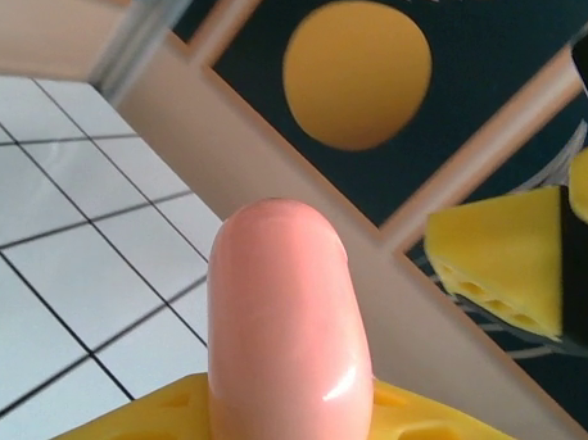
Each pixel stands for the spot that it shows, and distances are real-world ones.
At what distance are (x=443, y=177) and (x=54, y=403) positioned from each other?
0.478m

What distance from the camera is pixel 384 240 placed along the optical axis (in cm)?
64.3

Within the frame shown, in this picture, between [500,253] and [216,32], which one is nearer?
[500,253]

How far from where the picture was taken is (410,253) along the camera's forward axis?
0.638 meters

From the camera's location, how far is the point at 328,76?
627mm

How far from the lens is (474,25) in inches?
22.49

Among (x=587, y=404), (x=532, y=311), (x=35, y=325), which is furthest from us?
(x=587, y=404)

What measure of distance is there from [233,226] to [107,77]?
0.684 m

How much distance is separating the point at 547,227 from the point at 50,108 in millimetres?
503

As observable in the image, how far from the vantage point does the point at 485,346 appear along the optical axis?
2.070 ft

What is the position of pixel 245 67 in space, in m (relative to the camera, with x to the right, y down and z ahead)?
(-0.063, -0.198, 0.654)

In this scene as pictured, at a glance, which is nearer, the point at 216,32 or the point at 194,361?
the point at 194,361

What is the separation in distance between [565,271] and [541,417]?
0.526 m

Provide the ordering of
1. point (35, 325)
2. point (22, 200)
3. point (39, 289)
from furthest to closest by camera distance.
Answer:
point (22, 200) → point (39, 289) → point (35, 325)

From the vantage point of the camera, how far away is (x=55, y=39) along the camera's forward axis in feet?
1.889

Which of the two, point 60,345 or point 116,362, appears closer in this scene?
point 60,345

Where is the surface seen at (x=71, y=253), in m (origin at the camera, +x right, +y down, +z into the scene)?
(-0.176, 0.026, 0.394)

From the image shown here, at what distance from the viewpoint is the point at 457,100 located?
0.591 meters

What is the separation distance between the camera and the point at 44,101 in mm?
529

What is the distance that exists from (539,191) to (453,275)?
0.049 meters

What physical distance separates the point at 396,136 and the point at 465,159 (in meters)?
0.085

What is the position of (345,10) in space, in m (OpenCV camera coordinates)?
(0.062, -0.250, 0.607)

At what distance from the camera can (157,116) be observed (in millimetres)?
702
